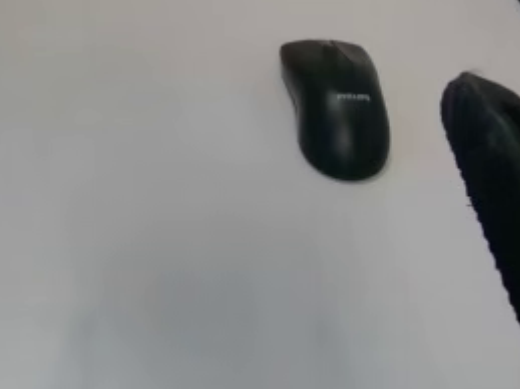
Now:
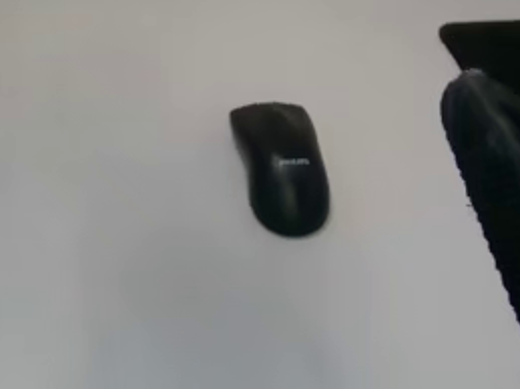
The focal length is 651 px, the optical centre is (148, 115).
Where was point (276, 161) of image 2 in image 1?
[331, 97]
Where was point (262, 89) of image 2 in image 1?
[317, 25]
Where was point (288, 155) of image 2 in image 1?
[346, 90]
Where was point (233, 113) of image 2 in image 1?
[285, 47]
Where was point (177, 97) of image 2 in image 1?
[222, 31]
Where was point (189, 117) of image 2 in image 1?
[234, 52]
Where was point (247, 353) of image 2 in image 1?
[291, 301]
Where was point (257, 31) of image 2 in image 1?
out of view
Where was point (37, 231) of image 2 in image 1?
[60, 155]
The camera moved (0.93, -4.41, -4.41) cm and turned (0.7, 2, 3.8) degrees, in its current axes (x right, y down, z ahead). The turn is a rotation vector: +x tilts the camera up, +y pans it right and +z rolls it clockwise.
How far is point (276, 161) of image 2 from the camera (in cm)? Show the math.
Same point in image 1: (331, 97)
Lens distortion: small
With the camera's turn undone = (331, 97) rotated by (-0.7, -2, -3.8) degrees = (305, 94)
Parallax in y = 94 - 161 = -67 px
Pixels from centre = 94 - 115 = -21 px
Depth = (focal length × move down - pixels from centre × move ahead) / parallax = (651 × (-4.41) - (-21) × (-4.41)) / (-67) = (-2870.91 - 92.61) / (-67) = -2963.52 / (-67) = 44.2 cm
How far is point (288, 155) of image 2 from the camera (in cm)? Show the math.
Same point in image 1: (346, 90)
Lens distortion: small
With the camera's turn undone = (346, 90) rotated by (-0.7, -2, -3.8) degrees = (320, 86)
Parallax in y = 86 - 155 = -69 px
Pixels from centre = 86 - 115 = -29 px
Depth = (focal length × move down - pixels from centre × move ahead) / parallax = (651 × (-4.41) - (-29) × (-4.41)) / (-69) = (-2870.91 - 127.89) / (-69) = -2998.8 / (-69) = 43.5 cm
